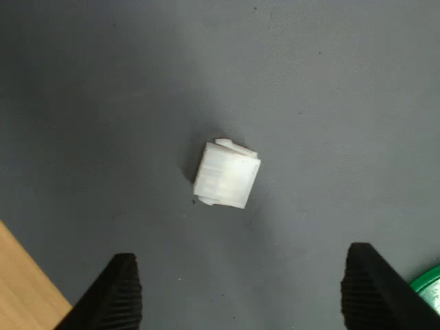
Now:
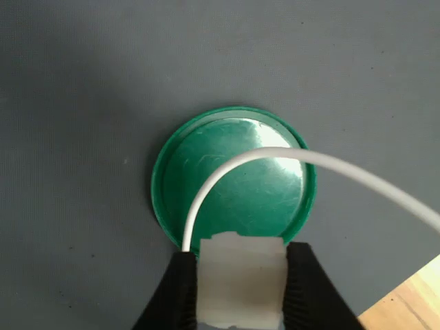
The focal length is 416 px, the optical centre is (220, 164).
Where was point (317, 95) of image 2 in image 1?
out of view
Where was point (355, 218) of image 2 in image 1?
out of view
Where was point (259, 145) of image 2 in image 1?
out of view
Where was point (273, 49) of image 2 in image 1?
out of view
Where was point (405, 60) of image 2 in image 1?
out of view
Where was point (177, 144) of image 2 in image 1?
out of view
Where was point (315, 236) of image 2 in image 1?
out of view
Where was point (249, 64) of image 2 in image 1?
out of view
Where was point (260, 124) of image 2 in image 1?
out of view
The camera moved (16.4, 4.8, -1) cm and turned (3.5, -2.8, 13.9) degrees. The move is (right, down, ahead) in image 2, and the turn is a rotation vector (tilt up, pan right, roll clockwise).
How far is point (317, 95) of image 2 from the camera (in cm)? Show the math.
In image 1: out of view, so can't triangulate
Estimated depth ~ 21.4 cm
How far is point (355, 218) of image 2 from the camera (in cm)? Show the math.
In image 1: out of view, so can't triangulate
Estimated depth ~ 23.4 cm
